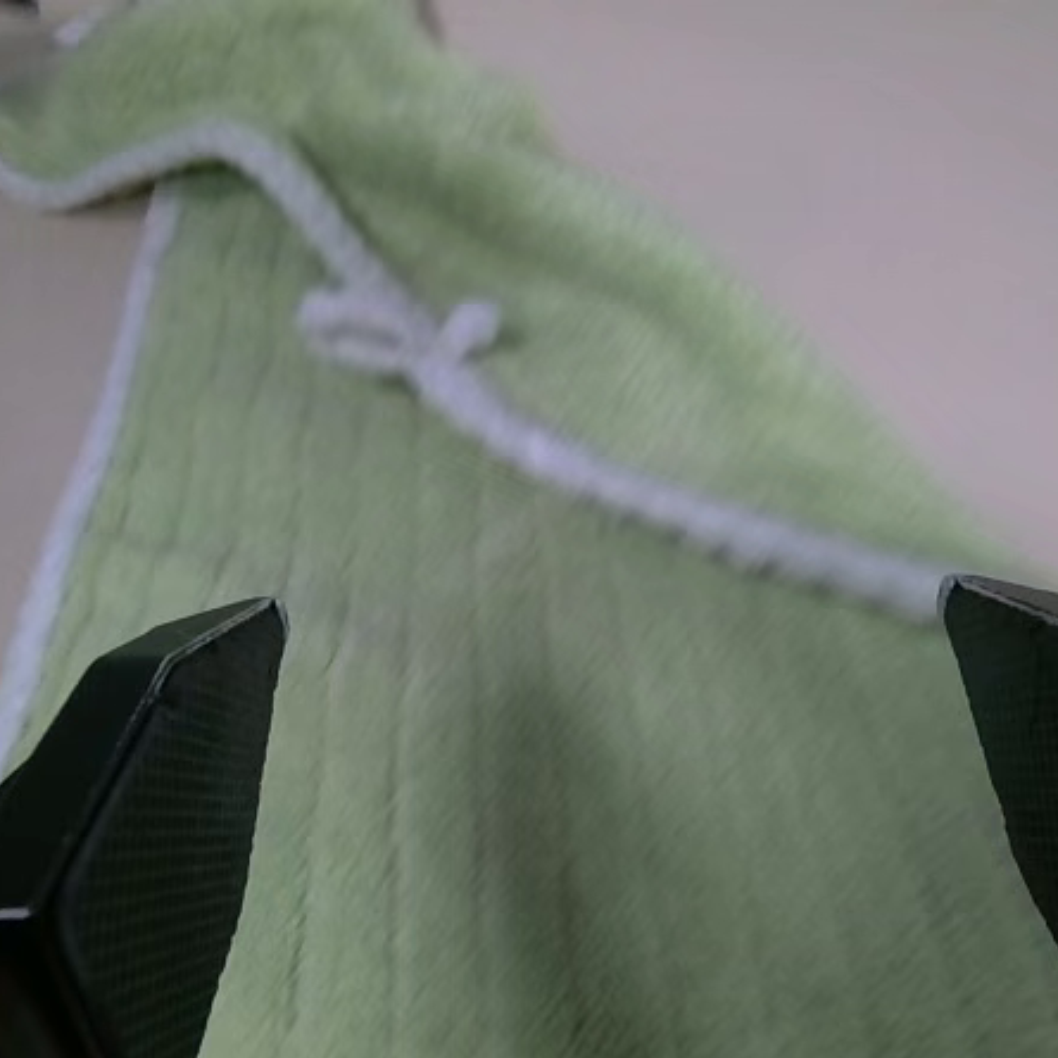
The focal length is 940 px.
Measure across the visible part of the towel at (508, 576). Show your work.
Real span ~ 18.1 cm
Endpoints: (26, 602), (1002, 551)
Span in the image = sqrt((1002 - 26)**2 + (602 - 551)**2) = 977 px
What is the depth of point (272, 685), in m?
0.097
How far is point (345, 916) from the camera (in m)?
0.138
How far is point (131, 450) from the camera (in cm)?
20.3
